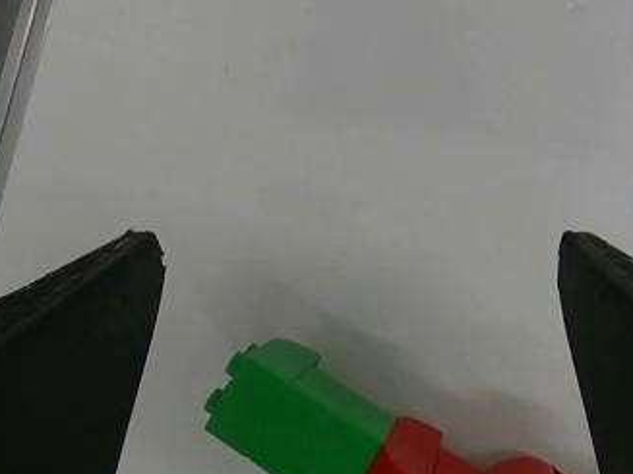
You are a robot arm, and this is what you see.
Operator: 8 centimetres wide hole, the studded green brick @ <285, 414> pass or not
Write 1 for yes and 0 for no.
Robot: 1
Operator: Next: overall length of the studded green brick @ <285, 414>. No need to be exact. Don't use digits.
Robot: Six centimetres
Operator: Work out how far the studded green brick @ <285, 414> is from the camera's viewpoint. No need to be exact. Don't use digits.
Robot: Twenty-six centimetres
